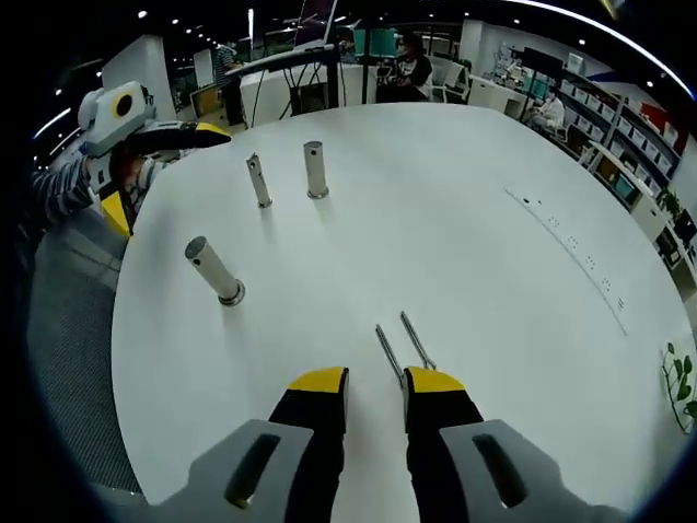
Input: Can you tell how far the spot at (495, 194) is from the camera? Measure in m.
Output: Approx. 0.265 m.
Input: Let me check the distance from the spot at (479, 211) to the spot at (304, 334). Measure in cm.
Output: Approx. 23.3 cm.
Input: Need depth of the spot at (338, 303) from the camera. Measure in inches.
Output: Approx. 6.9 in.
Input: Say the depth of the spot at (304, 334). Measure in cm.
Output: Approx. 16.1 cm.
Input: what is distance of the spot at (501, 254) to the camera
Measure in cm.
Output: Approx. 20.0 cm.
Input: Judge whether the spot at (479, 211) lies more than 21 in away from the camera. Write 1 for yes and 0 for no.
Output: 0
